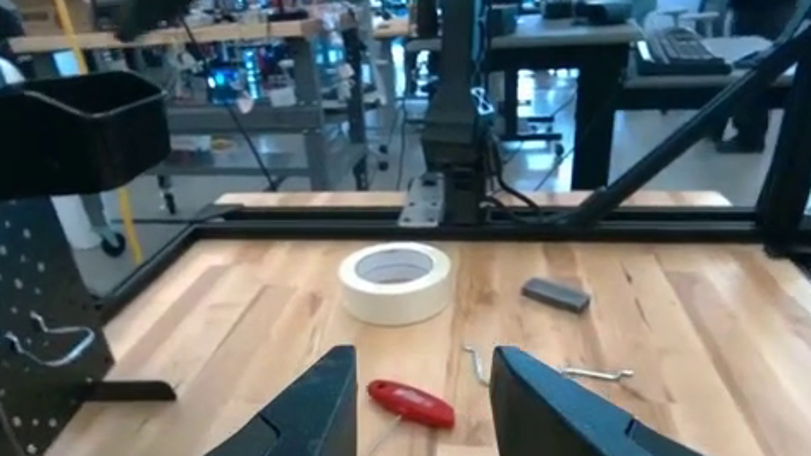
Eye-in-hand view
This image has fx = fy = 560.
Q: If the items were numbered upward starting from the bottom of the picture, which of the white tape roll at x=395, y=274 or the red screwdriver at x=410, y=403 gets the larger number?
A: the white tape roll
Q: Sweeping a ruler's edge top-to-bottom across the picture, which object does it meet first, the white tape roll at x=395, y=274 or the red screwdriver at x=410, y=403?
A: the white tape roll
